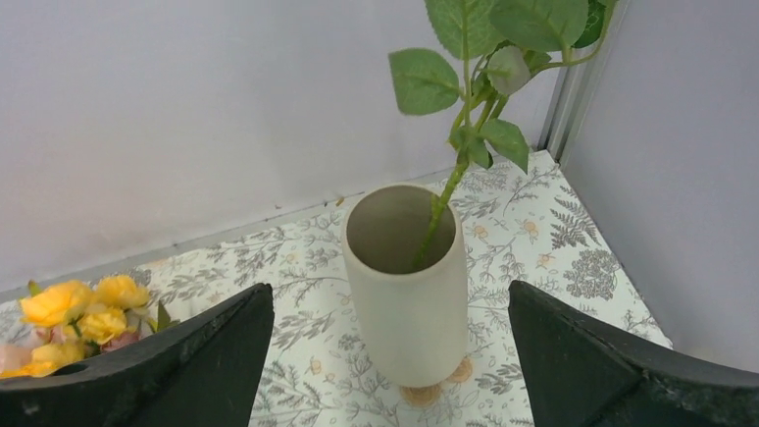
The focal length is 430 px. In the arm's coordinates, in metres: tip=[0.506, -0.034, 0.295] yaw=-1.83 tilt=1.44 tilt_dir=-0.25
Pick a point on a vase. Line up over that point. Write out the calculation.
Vase: at (410, 301)
Going straight down, the gripper lands at: (423, 424)
Gap right in the picture: about 0.002 m
Gap up in the picture: about 0.039 m
Picture right, in the arm's axes = (cos(yaw), sin(yaw)) = (cos(-1.83), sin(-1.83)) = (-0.256, -0.967)
Picture up, in the arm's axes = (-sin(yaw), cos(yaw)) = (0.967, -0.256)
Move = gap right * picture right + gap up * picture up = 0.002 * (-0.256, -0.967) + 0.039 * (0.967, -0.256) = (0.037, -0.012) m
Goal = tip + move = (0.506, -0.034) + (0.037, -0.012) = (0.543, -0.046) m
Distance to move = sqrt(0.037^2 + (-0.012)^2) = 0.039 m
Lined up before the move (within 0.02 m)? 0.039 >= 0.02, so no
